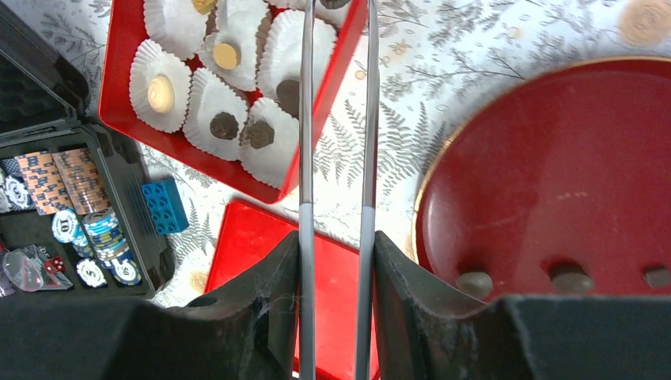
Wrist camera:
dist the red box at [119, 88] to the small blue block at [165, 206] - 5 in.
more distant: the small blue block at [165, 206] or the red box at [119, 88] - The small blue block.
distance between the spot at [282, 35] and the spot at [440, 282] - 12 in.
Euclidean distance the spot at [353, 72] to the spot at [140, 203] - 11 in.
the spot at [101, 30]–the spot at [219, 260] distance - 11 in.
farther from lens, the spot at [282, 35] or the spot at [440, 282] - The spot at [282, 35].
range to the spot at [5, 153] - 15 in.
